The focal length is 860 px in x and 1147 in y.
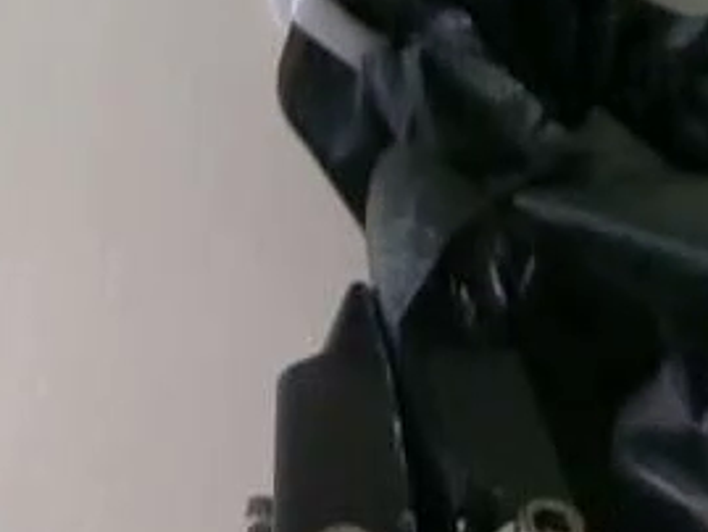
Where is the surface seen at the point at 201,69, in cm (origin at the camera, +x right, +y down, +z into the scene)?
(-4.4, -4.2, 24.5)

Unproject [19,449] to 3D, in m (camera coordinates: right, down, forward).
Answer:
(-0.141, 0.058, 0.348)

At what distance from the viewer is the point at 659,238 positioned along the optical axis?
12.1 centimetres

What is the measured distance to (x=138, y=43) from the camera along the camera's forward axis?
25.5 cm

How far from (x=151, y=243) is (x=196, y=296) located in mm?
21

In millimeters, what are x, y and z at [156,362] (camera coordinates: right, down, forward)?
(-68, 25, 289)

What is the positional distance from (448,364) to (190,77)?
15.0cm

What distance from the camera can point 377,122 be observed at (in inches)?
5.87

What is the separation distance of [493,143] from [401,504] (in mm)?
53

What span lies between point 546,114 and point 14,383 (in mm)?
267

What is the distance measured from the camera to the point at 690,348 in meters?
0.125

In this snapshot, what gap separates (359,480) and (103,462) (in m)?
0.238

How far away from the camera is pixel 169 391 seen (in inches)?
11.38

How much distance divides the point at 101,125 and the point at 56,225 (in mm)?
42

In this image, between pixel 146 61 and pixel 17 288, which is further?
pixel 17 288

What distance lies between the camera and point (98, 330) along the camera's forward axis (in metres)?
0.300

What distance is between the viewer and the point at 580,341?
0.437 feet

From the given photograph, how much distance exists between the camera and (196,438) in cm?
28.7

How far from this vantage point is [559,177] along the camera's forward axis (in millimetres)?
136
